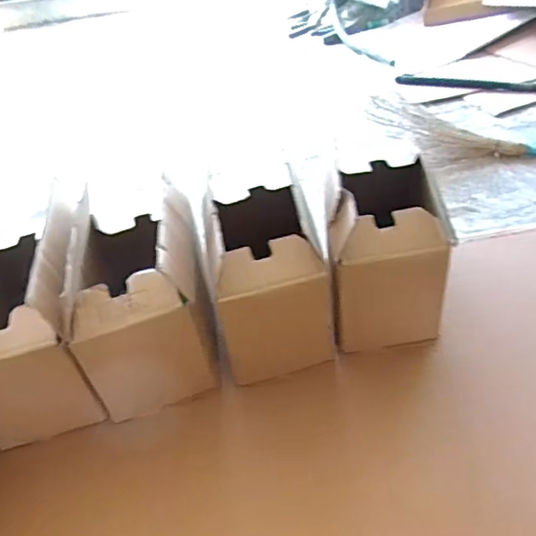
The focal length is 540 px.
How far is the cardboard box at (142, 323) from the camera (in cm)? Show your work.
Edges: (168, 185), (199, 393)
Actual size ≈ 26.3 cm
Size in pixels = √((199 - 168)² + (393 - 185)²) = 210 px
Depth = focal length · actual size / size in pixels = 540 · 26.3 / 210 = 67.6 cm
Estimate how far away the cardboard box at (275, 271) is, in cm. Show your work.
Edges: (252, 188), (300, 370)
Actual size ≈ 24.0 cm
Size in pixels = √((300 - 252)² + (370 - 188)²) = 188 px
Depth = focal length · actual size / size in pixels = 540 · 24.0 / 188 = 68.9 cm
